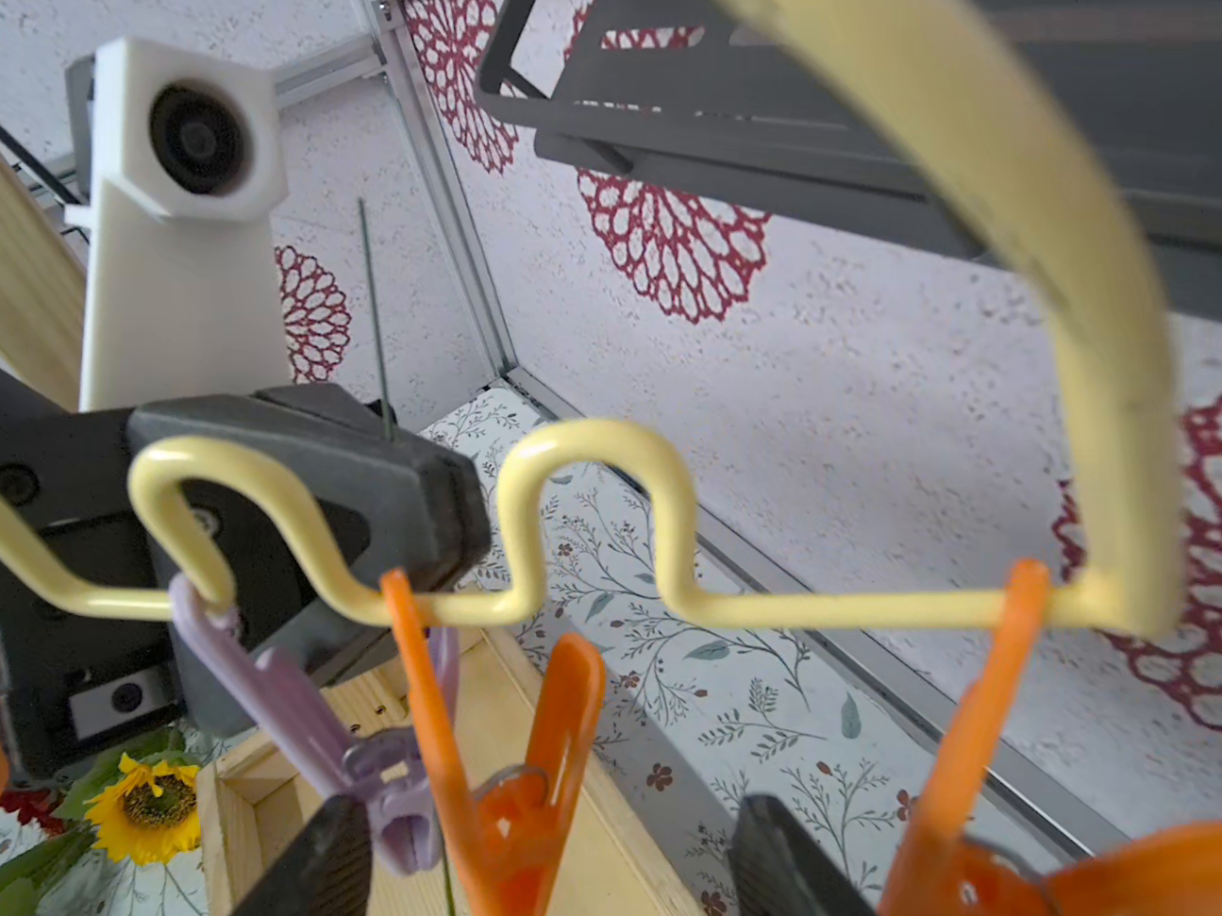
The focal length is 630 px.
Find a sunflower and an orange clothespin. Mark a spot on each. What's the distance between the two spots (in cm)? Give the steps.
Sunflower: at (145, 812), depth ≈ 47.1 cm
Orange clothespin: at (497, 852), depth ≈ 10.0 cm
Difference in the image plane ≈ 34.3 cm
Depth difference = 47.1 - 10.0 = 37.1 cm
Distance = √(difference in the image plane² + depth difference²) = √(34.3² + 37.1²) = 50.5 cm
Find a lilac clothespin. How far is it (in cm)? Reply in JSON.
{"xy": [341, 754], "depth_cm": 11.6}
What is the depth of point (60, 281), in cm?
27.6
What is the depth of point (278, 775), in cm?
47.7
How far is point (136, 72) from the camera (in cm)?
12.8
